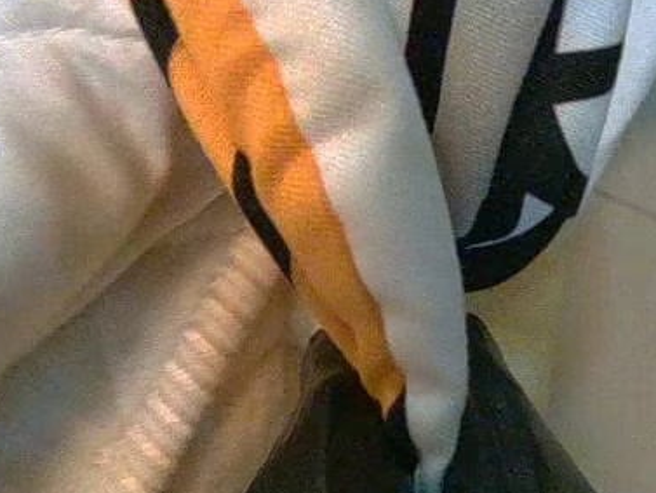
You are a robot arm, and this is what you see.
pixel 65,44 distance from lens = 9 cm
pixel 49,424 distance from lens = 10 cm
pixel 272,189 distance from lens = 6 cm
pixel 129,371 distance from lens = 10 cm
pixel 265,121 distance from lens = 6 cm
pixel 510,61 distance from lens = 7 cm
